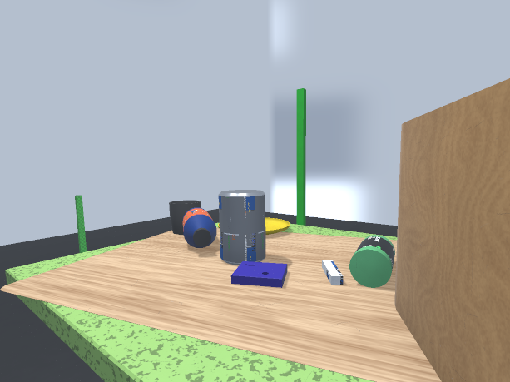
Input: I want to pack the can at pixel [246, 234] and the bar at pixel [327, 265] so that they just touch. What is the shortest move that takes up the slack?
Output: Around 9 cm.
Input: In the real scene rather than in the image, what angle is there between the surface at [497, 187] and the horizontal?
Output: Around 90 degrees.
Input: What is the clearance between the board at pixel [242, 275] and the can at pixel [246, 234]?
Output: Around 1 cm.
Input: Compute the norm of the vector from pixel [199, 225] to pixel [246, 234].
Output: Around 12 cm.
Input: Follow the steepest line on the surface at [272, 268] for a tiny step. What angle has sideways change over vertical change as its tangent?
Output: Around 90 degrees.
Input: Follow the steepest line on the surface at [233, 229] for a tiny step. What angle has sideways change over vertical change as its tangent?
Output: Around 0 degrees.
